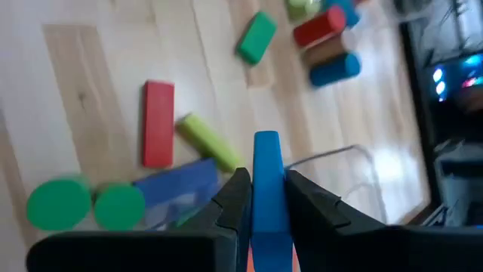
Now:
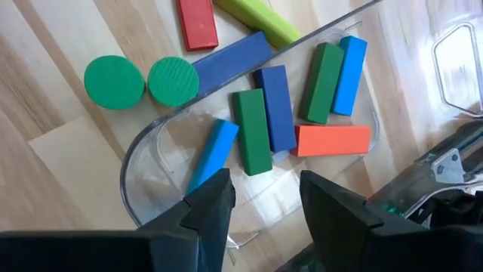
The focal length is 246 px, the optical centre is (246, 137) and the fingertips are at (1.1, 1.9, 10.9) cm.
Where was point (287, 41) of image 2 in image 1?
[232, 168]
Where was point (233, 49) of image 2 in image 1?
[184, 170]
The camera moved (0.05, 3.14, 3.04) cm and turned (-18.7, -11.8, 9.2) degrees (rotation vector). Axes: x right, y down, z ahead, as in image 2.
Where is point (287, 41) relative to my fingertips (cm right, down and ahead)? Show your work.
In image 1: (232, 168)
Lens distortion: small
Corrected for the turn = (232, 168) rotated by (18.7, 11.8, -9.2) degrees = (282, 85)
Parallax in y = 85 − 41 = 44 px
Pixels from centre = 85 − 137 = -52 px
Depth = (focal length × move down − pixels from centre × move ahead) ÷ parallax = (246 × 3.14 − (-52) × 3.04) ÷ 44 = (772.44 − (-158.08)) ÷ 44 = 930.52 ÷ 44 = 21.1 cm
Right of the camera = (x − centre x) × depth ÷ focal length = (287 − 246) × 21.1 ÷ 246 = 3.5 cm
Down from the camera = (y − centre y) × depth ÷ focal length = (41 − 137) × 21.1 ÷ 246 = -8.2 cm
Offset = (right, down, depth) − fingertips = (3.5, -8.2, 21.1) − (1.1, 1.9, 10.9) = (2.4, -10.1, 10.2) cm
Between the fingers? no
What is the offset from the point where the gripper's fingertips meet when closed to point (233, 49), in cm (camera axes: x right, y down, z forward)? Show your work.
In image 1: (184, 170)
Lens distortion: small
Corrected for the turn = (184, 170) rotated by (18.7, 11.8, -9.2) degrees = (235, 94)
Parallax in y = 94 − 49 = 45 px
Pixels from centre = 94 − 137 = -43 px
Depth = (focal length × move down − pixels from centre × move ahead) ÷ parallax = (246 × 3.14 − (-43) × 3.04) ÷ 45 = (772.44 − (-130.72)) ÷ 45 = 903.16 ÷ 45 = 20.1 cm
Right of the camera = (x − centre x) × depth ÷ focal length = (233 − 246) × 20.1 ÷ 246 = -1.1 cm
Down from the camera = (y − centre y) × depth ÷ focal length = (49 − 137) × 20.1 ÷ 246 = -7.2 cm
Offset = (right, down, depth) − fingertips = (-1.1, -7.2, 20.1) − (1.1, 1.9, 10.9) = (-2.2, -9.1, 9.2) cm
Between the fingers? no
